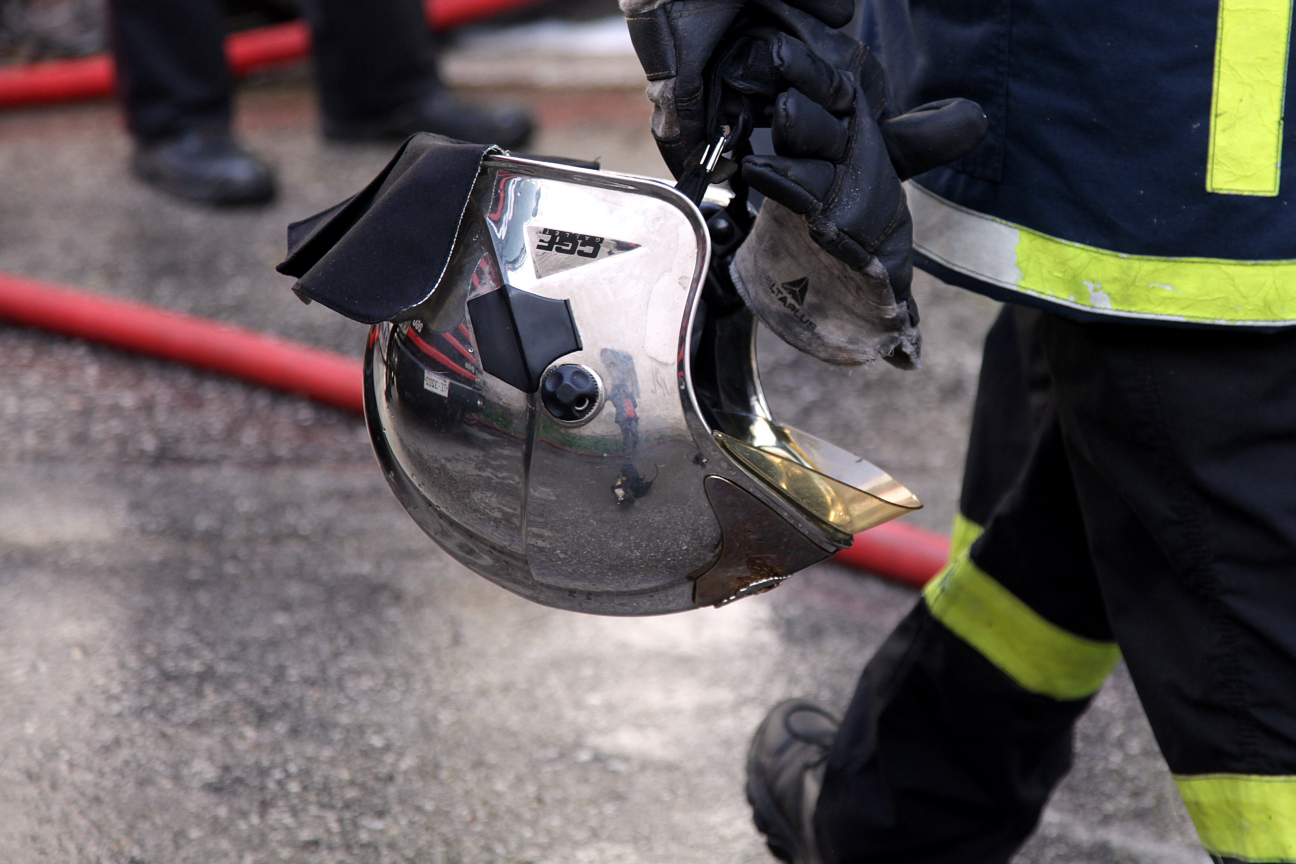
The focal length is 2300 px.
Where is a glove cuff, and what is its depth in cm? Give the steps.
Location: (821, 296)
Edges: (744, 242), (919, 364)
Size in pixels = √((919 - 744)² + (364 - 242)²) = 213 px
Physical size ≈ 13.0 cm
Distance = focal length × physical size / size in pixels = 2300 × 13.0 / 213 = 140.4 cm
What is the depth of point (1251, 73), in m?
1.32
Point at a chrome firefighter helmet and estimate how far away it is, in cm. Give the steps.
Location: (602, 407)
Edges: (448, 268), (794, 570)
Size in pixels = √((794 - 448)² + (570 - 268)²) = 459 px
Physical size ≈ 27.4 cm
Distance = focal length × physical size / size in pixels = 2300 × 27.4 / 459 = 137.3 cm
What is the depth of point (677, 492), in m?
1.38
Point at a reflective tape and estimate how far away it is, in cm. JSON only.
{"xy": [1204, 274], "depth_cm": 135.3}
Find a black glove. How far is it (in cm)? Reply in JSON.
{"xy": [845, 140], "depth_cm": 132.4}
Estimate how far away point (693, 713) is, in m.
1.95
